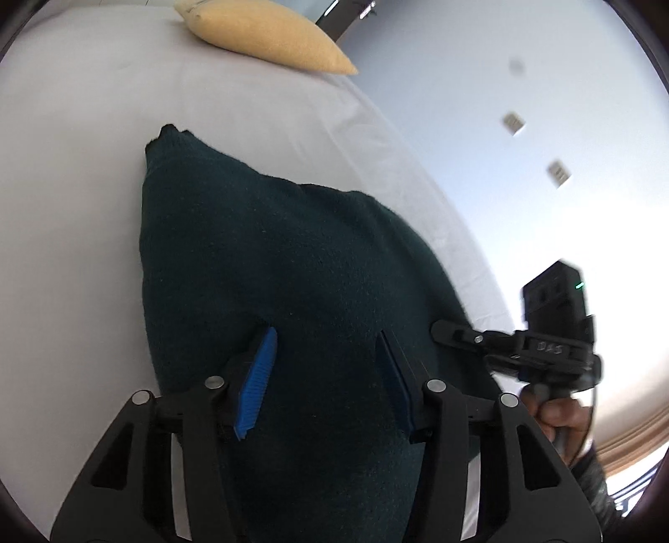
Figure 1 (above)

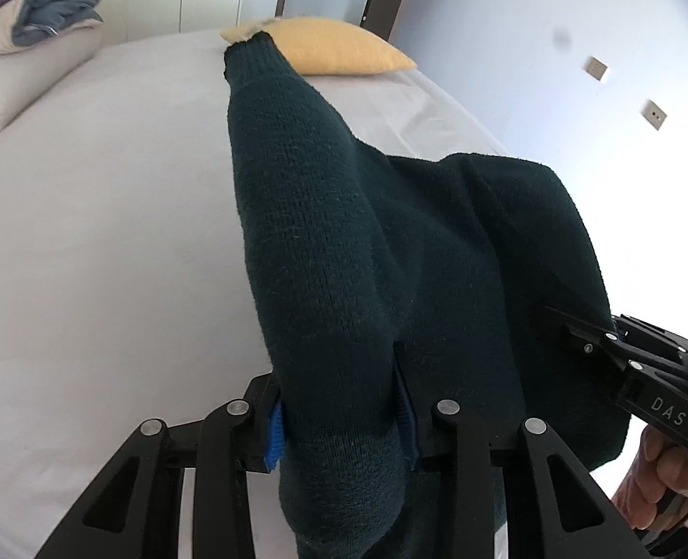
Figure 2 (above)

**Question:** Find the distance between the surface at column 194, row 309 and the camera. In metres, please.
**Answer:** 0.270m

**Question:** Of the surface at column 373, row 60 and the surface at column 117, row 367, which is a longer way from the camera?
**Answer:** the surface at column 373, row 60

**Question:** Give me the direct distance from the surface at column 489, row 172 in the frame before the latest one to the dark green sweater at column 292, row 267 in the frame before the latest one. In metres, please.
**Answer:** 1.482m

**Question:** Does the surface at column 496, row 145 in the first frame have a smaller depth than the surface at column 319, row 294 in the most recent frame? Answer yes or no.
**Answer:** no

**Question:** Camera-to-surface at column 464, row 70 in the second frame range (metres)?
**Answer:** 1.399m

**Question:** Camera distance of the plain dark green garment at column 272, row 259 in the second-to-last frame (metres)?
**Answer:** 0.147m

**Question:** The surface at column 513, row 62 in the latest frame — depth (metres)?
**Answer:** 1.104m

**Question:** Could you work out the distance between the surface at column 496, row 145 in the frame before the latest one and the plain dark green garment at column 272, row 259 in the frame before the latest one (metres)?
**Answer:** 1.535m

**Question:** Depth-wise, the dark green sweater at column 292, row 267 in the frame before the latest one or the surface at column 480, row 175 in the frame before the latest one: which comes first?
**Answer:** the dark green sweater at column 292, row 267 in the frame before the latest one

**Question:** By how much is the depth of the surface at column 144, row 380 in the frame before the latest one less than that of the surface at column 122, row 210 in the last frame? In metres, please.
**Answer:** 0.189m

